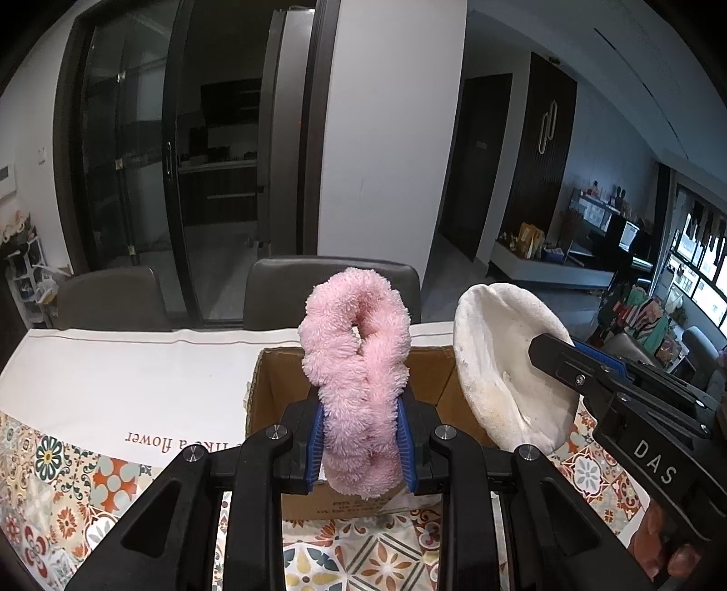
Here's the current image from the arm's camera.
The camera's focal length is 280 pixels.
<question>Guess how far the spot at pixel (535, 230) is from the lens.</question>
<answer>Roughly 195 cm</answer>
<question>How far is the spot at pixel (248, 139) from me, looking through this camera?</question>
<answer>Roughly 262 cm</answer>
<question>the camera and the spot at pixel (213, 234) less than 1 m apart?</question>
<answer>No</answer>
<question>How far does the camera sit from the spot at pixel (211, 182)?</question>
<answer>Roughly 254 cm</answer>
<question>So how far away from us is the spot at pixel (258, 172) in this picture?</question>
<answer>Roughly 125 cm</answer>
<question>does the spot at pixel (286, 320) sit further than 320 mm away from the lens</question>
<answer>Yes</answer>
